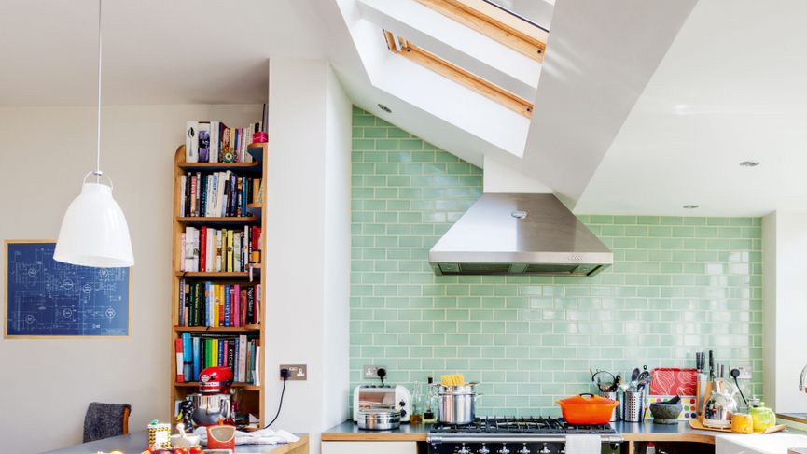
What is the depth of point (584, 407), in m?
3.963
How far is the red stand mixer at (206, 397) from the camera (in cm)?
351.2
